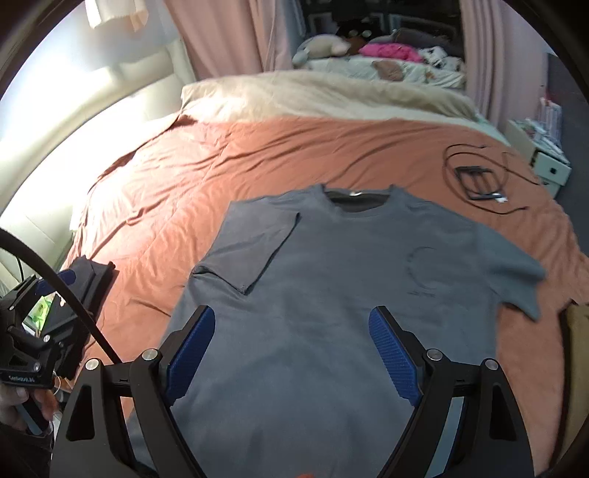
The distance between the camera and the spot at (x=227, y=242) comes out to 51.2 cm.
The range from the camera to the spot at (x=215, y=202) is 63.6 cm.
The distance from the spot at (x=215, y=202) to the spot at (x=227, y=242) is 18.9 cm.
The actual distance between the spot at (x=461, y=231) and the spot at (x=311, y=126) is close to 63.6 cm.
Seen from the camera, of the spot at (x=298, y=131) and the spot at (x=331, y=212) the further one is the spot at (x=298, y=131).
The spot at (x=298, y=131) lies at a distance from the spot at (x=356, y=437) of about 88.1 cm.
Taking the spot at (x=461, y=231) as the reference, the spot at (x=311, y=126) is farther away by 37.1 cm.
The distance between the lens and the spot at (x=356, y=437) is 21.9 cm.
